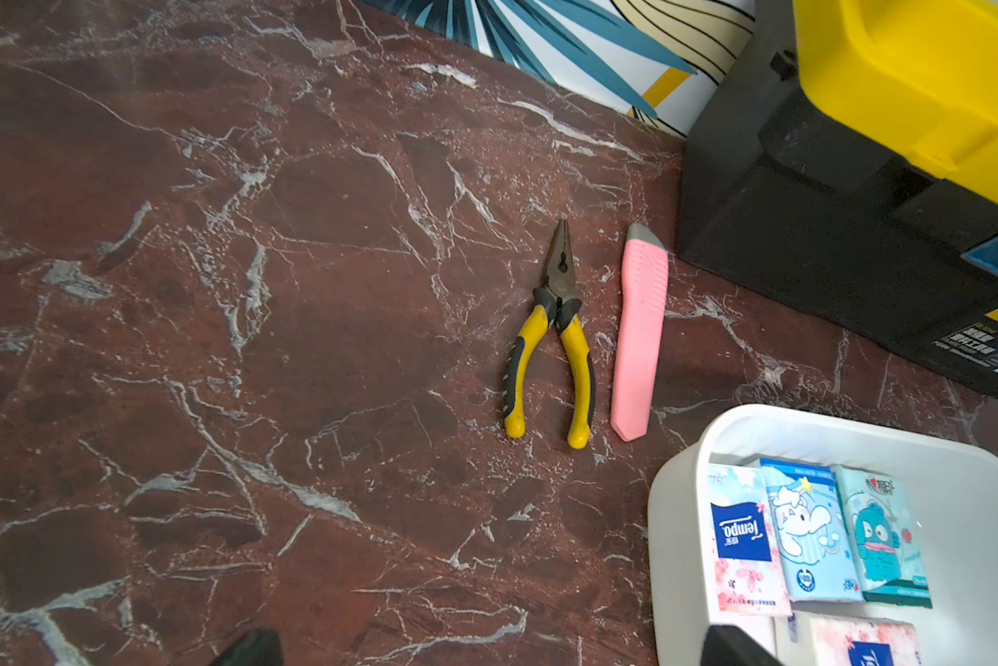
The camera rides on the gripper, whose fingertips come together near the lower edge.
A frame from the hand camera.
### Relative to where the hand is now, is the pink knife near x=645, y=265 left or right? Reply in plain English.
Right for the pink knife.

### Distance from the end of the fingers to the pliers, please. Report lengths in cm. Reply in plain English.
That's about 23.1 cm.

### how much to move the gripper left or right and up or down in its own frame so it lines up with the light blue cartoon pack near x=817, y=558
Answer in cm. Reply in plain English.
Go 18.5 cm to the right and 10.4 cm down.

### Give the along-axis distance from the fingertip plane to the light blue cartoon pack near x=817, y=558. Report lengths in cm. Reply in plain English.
Around 12.3 cm forward.

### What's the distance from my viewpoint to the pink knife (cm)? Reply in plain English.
Estimated at 32.0 cm.

